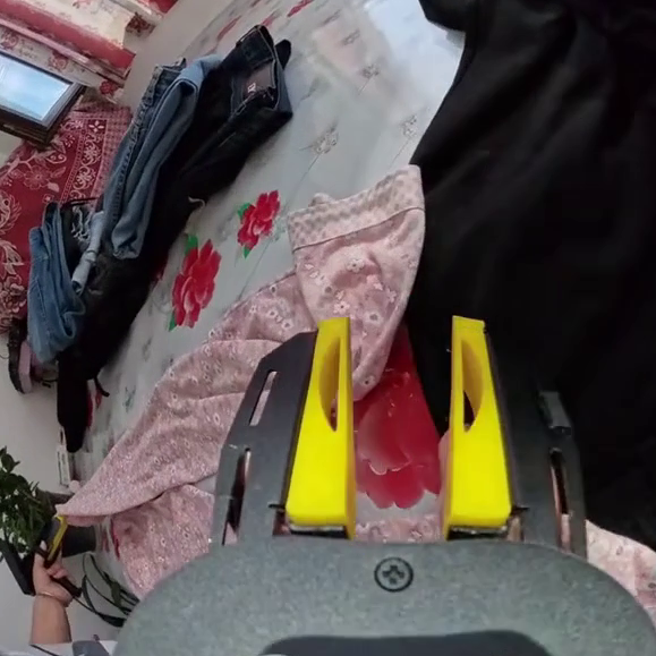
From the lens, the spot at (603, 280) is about 0.131 meters away.
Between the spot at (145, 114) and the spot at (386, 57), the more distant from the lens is the spot at (145, 114).
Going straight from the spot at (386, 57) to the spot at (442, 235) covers 0.293 meters.
